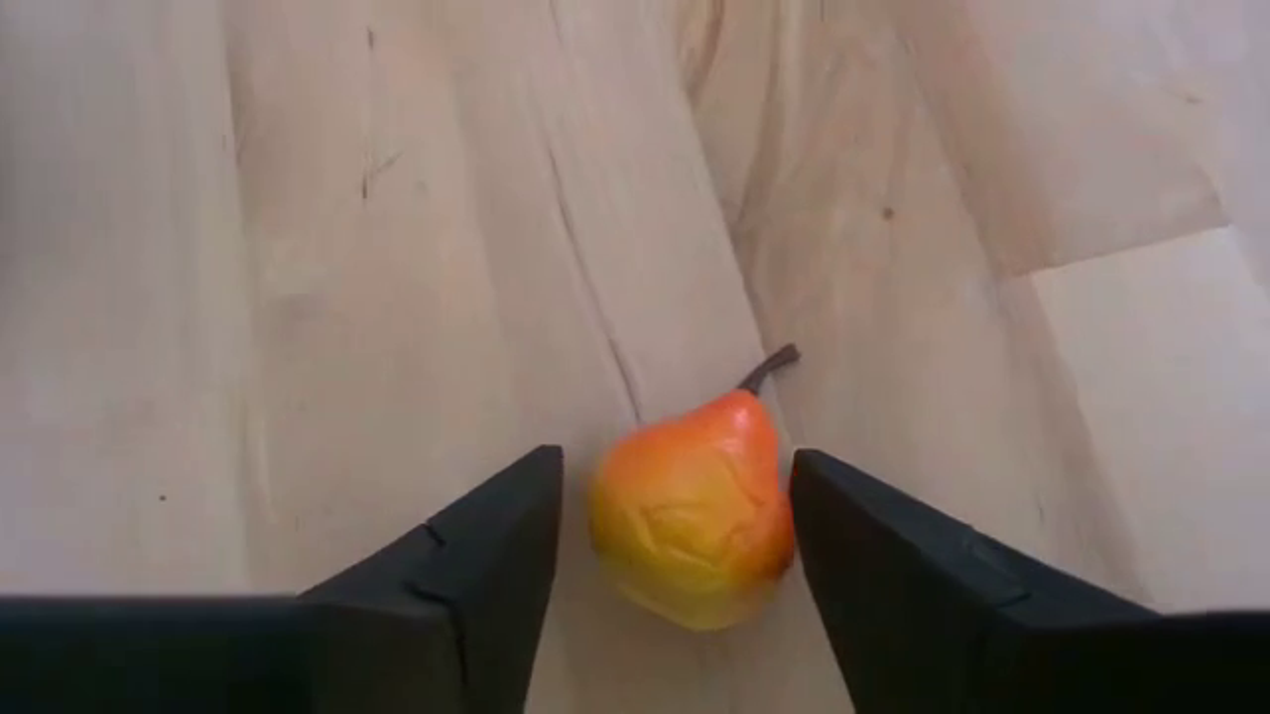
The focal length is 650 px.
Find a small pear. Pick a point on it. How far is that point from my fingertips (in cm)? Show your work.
Where the fingertips would meet: pixel (691, 469), depth: about 10.9 cm
Small pear: pixel (689, 502), depth: about 9.3 cm
Ahead = object depth - fingertip depth = 9.3 - 10.9 = -1.6 cm
Right of the fingertips: about -0.2 cm
Down from the fingertips: about 0.2 cm
Straight-line distance = sqrt(ahead^2 + right^2 + down^2) = sqrt((-1.6)^2 + (-0.2)^2 + 0.2^2) = 1.6 cm
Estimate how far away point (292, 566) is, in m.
0.112
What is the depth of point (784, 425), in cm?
11.4
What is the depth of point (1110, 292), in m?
0.117
